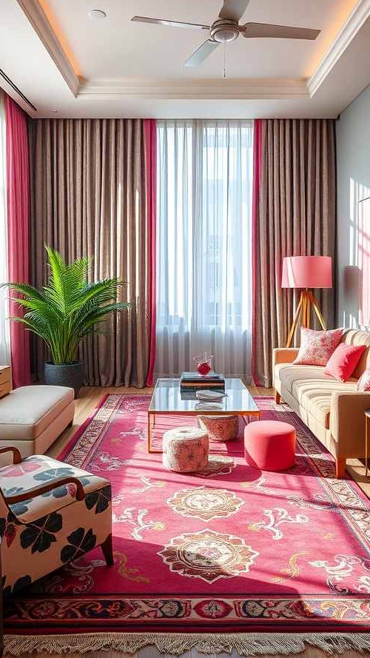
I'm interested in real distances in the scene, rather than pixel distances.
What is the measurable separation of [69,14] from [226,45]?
128 centimetres

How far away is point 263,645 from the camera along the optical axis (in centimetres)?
179

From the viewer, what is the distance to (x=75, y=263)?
5.45m

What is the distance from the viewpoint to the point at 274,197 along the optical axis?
6002 mm

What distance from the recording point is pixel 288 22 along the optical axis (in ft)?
13.3

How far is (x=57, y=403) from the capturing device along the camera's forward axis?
3.87 meters

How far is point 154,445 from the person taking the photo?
3921 mm

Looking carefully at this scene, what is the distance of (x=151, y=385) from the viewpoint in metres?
6.18

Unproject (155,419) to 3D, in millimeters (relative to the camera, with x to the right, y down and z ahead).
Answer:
(-253, 763, 4516)

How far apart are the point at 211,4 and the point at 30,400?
312 cm

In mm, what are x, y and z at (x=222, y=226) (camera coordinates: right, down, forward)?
(433, -1185, 6095)

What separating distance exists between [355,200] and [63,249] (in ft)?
10.6

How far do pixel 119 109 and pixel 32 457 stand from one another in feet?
13.9

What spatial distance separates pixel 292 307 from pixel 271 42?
2.82 metres

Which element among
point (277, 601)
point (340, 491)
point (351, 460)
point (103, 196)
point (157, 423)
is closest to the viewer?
point (277, 601)

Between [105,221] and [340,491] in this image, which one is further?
[105,221]

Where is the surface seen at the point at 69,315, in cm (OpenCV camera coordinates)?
(-116, -14, 534)

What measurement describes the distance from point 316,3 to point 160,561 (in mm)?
3816

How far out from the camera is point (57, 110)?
5.62 m

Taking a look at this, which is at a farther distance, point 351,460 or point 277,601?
point 351,460

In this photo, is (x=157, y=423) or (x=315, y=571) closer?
(x=315, y=571)

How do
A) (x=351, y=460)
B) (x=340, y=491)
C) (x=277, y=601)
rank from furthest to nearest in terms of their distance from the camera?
(x=351, y=460) > (x=340, y=491) > (x=277, y=601)

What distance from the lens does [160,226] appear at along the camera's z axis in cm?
610
